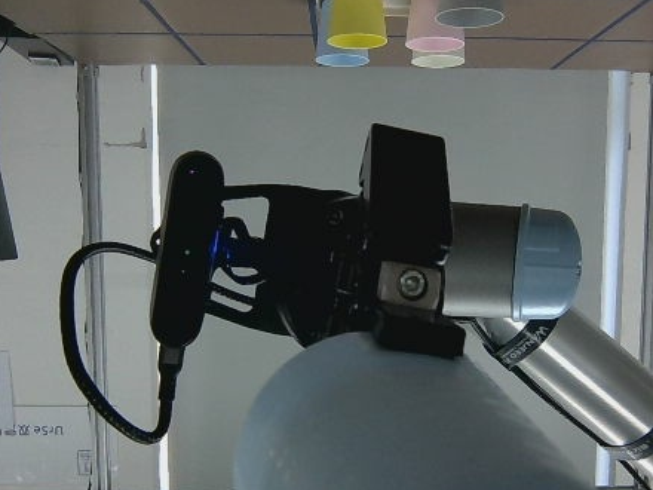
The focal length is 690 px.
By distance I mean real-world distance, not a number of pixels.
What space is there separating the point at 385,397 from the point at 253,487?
0.038 metres

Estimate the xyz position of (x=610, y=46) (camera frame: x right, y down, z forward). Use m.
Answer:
(0.510, -0.356, 1.229)

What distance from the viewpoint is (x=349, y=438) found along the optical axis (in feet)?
0.463

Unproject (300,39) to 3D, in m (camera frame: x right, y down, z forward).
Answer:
(-0.044, -0.355, 1.221)

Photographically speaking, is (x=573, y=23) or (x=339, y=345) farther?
(x=573, y=23)

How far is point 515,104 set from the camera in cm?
249.1

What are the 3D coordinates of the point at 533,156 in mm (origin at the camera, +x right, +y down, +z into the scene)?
(756, -323, 2501)

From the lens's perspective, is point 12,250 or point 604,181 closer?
point 12,250

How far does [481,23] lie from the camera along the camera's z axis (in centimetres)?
80.6

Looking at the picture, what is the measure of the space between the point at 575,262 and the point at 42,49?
3.946 feet

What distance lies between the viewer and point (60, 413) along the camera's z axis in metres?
2.598

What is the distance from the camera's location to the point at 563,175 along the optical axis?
8.214 feet

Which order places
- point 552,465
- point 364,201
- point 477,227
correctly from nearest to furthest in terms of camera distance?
1. point 552,465
2. point 364,201
3. point 477,227

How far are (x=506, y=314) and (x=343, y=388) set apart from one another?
11.93 inches

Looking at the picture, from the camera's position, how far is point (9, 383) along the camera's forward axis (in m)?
2.599

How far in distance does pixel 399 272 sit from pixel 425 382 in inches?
1.98

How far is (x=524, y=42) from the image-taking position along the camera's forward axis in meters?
1.206

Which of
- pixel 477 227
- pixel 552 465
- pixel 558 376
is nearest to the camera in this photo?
pixel 552 465

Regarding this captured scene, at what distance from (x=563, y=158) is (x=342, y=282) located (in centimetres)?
240.8

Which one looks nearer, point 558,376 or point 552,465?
point 552,465

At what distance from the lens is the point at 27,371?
8.517ft

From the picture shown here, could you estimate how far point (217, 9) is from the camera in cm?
105.7
